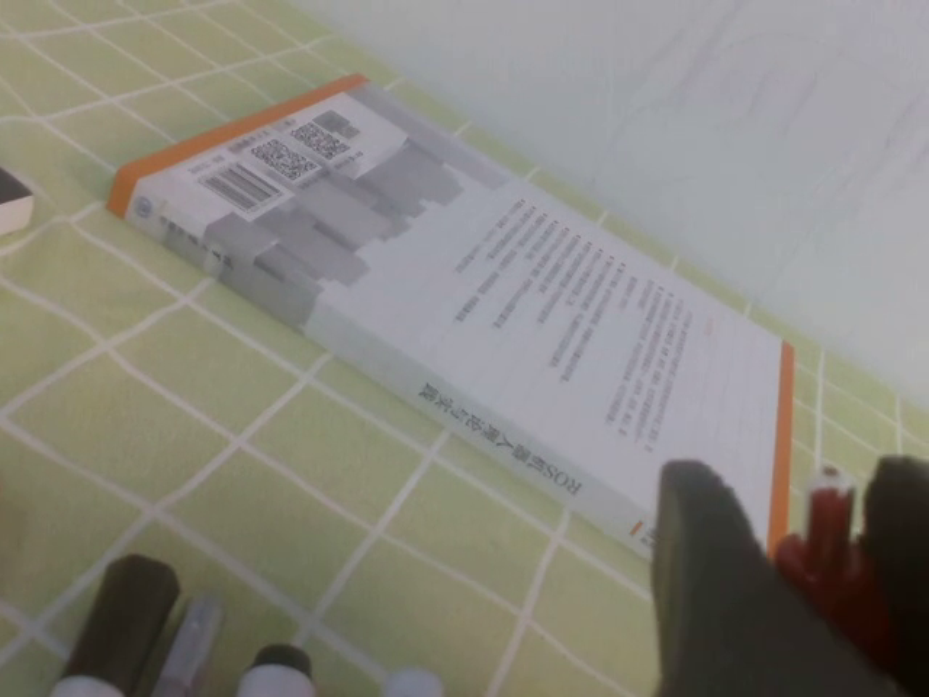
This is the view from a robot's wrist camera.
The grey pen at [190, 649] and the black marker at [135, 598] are 1.7 centimeters apart.
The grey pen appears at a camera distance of 19.3 centimeters.
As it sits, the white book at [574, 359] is 1.7 centimeters tall.
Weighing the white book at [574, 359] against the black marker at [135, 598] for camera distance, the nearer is the black marker.
